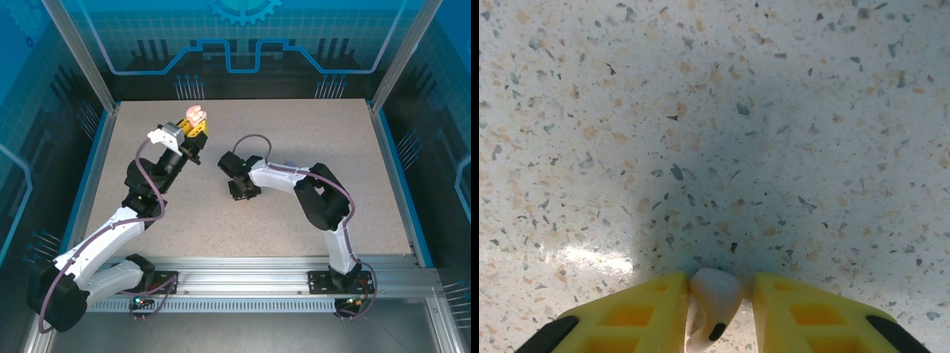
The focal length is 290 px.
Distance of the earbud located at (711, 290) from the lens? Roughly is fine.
9 cm
